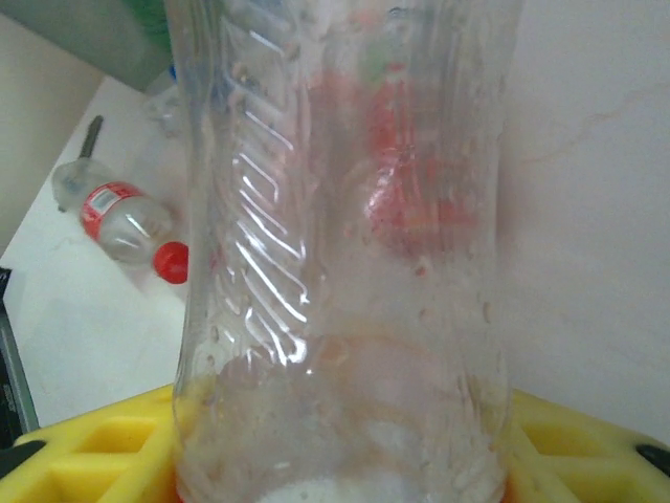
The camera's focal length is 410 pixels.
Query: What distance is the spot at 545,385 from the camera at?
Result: about 7.2 inches
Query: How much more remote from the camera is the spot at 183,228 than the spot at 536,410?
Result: about 11.7 inches
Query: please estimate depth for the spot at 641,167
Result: about 7.4 inches
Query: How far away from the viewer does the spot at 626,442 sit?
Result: about 2.5 inches
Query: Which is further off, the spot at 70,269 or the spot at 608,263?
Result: the spot at 70,269
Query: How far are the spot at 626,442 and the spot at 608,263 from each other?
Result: about 5.7 inches
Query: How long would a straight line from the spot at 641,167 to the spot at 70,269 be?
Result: about 20.9 inches
